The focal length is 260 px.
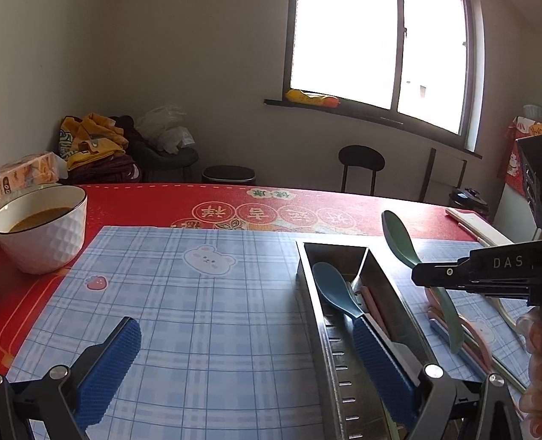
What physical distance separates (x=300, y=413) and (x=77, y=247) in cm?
30.9

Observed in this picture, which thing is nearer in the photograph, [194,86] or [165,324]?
[165,324]

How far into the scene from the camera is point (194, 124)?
3.694 ft

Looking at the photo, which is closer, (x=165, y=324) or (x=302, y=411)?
(x=302, y=411)

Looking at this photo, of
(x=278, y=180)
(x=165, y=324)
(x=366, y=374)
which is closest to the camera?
(x=366, y=374)

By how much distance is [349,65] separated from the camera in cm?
124.4

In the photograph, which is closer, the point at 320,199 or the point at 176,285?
the point at 176,285

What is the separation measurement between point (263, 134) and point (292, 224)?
34.77 inches

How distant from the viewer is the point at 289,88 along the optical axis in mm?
1177

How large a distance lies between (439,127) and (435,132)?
6.7 cm

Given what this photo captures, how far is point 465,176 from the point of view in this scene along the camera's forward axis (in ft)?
4.787

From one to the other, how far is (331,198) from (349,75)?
108.7cm

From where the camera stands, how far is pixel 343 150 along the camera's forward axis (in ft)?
4.073

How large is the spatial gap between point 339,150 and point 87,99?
1.182 metres

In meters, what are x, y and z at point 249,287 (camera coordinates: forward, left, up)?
(0.273, 0.023, -0.071)

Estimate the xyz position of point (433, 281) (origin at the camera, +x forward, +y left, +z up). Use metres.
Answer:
(0.171, -0.127, -0.044)

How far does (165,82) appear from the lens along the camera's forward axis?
102.2 centimetres

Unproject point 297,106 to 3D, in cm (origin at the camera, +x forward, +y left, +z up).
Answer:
(116.3, -13.2, 53.9)

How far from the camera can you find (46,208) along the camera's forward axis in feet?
0.936

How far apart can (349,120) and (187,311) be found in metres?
1.266

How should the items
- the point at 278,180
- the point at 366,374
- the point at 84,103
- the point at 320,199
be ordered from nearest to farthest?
the point at 366,374
the point at 320,199
the point at 84,103
the point at 278,180

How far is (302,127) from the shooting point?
3.991 feet

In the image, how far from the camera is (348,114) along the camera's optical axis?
3.990 feet
